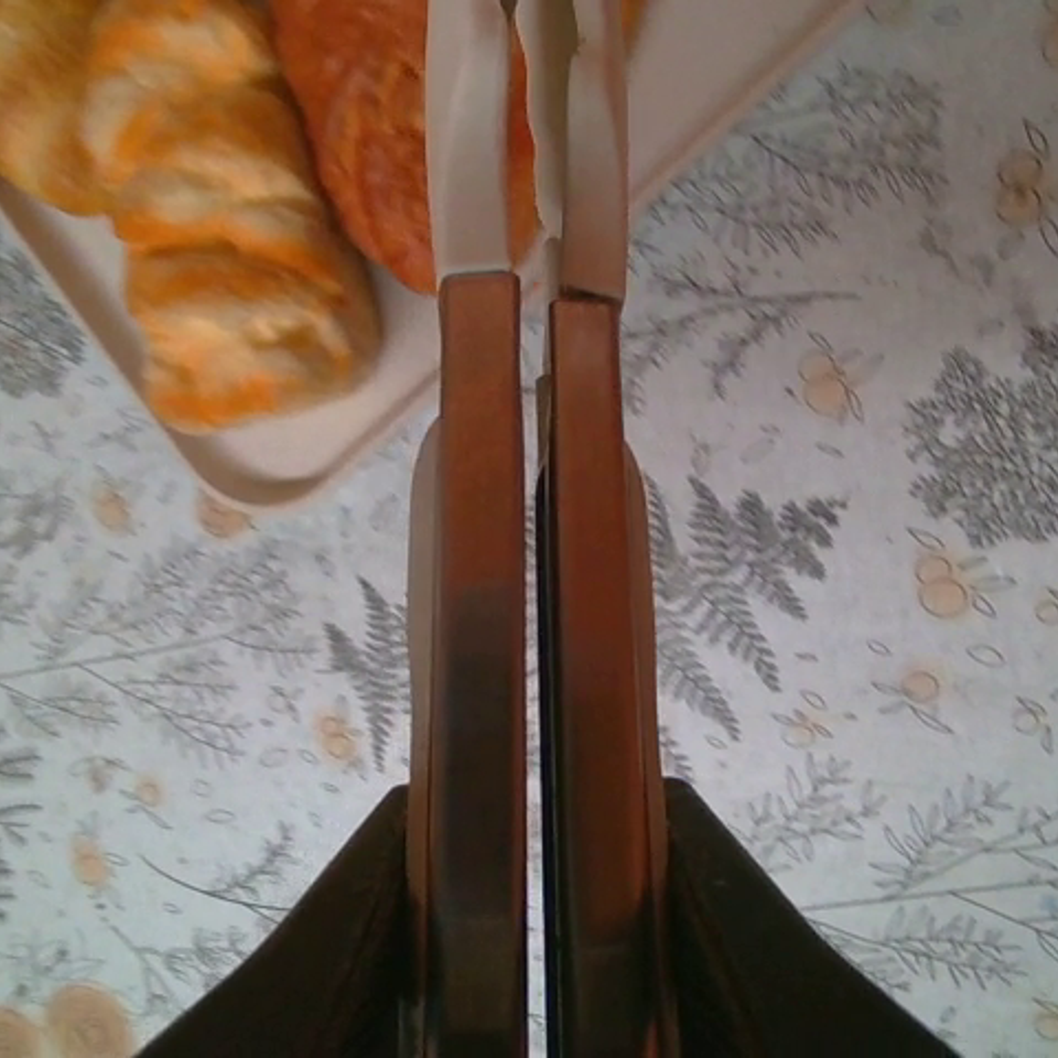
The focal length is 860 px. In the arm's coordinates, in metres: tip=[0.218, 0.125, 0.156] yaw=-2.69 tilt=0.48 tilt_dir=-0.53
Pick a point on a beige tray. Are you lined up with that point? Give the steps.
Beige tray: at (708, 56)
Going straight down, the gripper lands at: (536, 824)
Gap right in the picture ≈ 0.008 m
Gap up in the picture ≈ 0.143 m
Picture right, in the arm's axes = (cos(yaw), sin(yaw)) = (cos(-2.69), sin(-2.69)) = (-0.900, -0.436)
Picture up, in the arm's axes = (-sin(yaw), cos(yaw)) = (0.436, -0.900)
Move = gap right × picture right + gap up × picture up = 0.008 × (-0.900, -0.436) + 0.143 × (0.436, -0.900) = (0.055, -0.132) m
Target = tip + move = (0.218, 0.125) + (0.055, -0.132) = (0.273, -0.007) m
Length of the move = √(0.055² + (-0.132)²) = 0.143 m
Lined up (within 0.02 m)? 0.143 ≥ 0.02, so no
